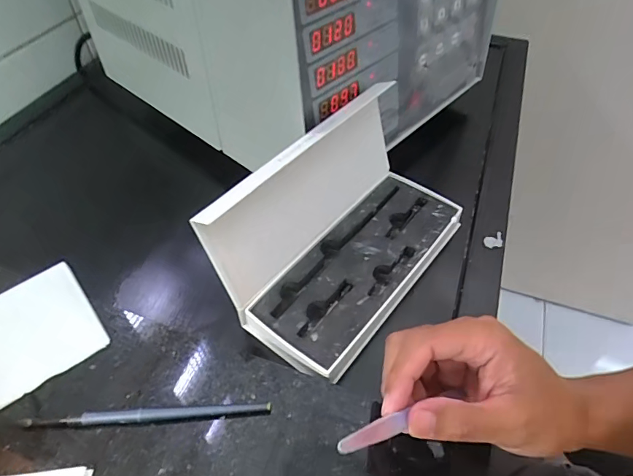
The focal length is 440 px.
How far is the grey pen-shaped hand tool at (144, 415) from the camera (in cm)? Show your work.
Edges: (17, 424), (270, 407)
Real span across the line of sight ≈ 16.8 cm
Apparent span = √((270 − 17)² + (424 − 407)²) = 254 px
Distance from the camera = focal length × real span / apparent span = 440 × 16.8 / 254 = 29.1 cm
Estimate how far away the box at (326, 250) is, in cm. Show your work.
Edges: (240, 325), (429, 188)
Real span across the line of sight ≈ 18.5 cm
Apparent span = √((429 − 240)² + (325 − 188)²) = 233 px
Distance from the camera = focal length × real span / apparent span = 440 × 18.5 / 233 = 34.9 cm
